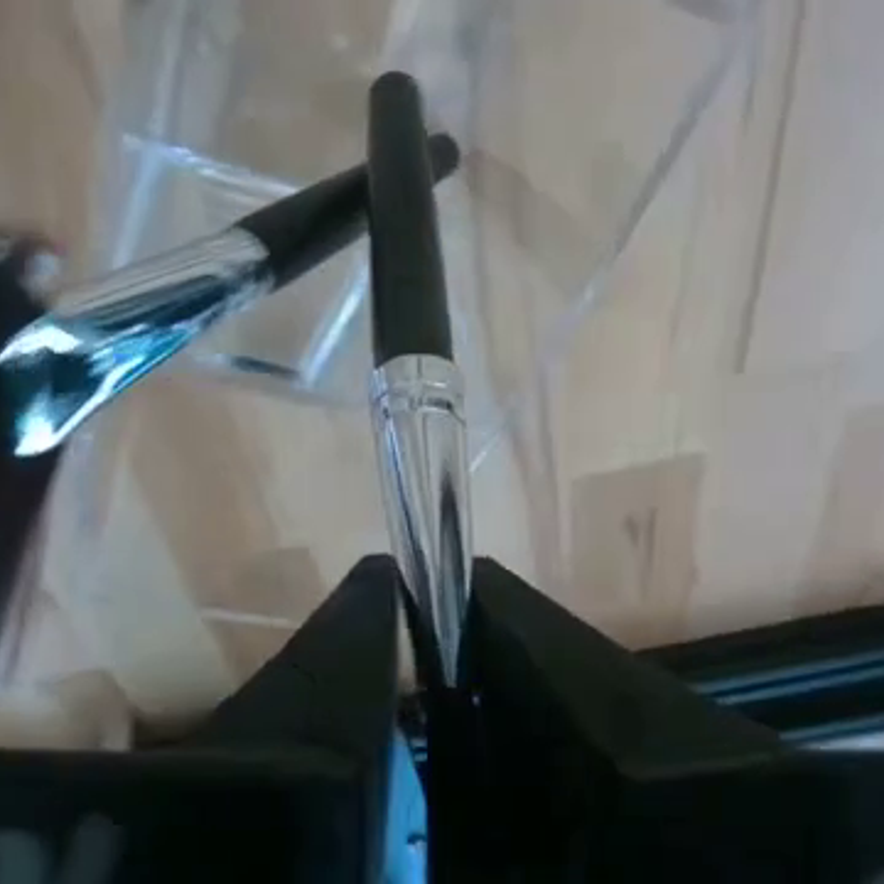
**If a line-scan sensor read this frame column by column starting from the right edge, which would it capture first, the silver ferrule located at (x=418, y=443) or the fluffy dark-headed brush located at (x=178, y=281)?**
the silver ferrule

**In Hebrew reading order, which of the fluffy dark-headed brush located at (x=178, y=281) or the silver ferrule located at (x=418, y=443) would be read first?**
the silver ferrule

